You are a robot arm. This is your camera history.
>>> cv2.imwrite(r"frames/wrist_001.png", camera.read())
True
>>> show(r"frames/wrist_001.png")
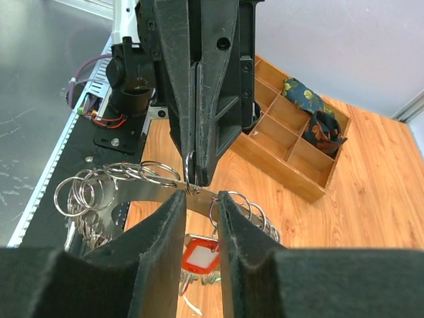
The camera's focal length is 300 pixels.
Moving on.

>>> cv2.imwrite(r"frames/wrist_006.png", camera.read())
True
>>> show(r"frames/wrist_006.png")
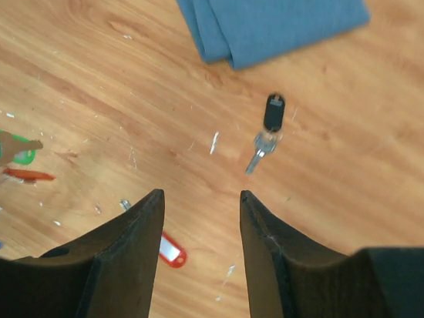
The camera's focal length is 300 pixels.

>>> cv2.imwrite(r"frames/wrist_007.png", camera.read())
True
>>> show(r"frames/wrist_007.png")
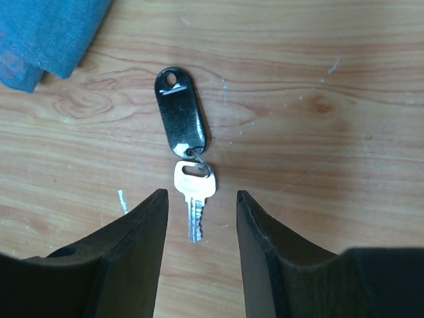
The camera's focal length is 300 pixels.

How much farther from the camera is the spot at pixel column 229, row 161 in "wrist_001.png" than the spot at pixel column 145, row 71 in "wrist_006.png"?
223 mm.
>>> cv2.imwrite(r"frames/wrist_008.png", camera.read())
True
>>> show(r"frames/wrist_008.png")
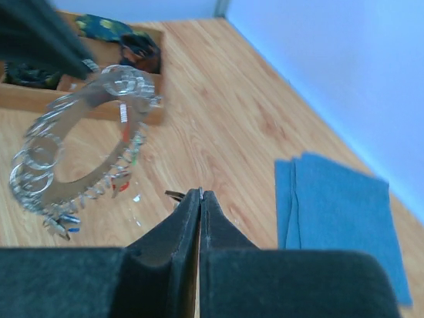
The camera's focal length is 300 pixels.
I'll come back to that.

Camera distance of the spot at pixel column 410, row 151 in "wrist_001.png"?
791 mm.
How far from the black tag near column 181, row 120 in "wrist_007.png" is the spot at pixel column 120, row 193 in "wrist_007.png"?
71 mm.
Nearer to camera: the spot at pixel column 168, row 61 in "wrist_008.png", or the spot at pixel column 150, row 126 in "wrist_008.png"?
The spot at pixel column 150, row 126 in "wrist_008.png".
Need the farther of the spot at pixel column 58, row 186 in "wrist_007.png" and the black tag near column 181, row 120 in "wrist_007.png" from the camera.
The spot at pixel column 58, row 186 in "wrist_007.png".
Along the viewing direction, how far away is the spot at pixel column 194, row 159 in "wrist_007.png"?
166 mm.
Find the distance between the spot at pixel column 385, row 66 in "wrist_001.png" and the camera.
783 mm.
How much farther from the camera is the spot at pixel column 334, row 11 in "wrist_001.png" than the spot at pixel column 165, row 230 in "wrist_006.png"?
358 mm.
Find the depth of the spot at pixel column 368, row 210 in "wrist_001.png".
612 mm.
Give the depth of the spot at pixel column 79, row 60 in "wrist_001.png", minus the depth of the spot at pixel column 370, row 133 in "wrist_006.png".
218 mm.
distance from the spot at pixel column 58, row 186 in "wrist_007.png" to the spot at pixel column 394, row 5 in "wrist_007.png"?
220 mm.
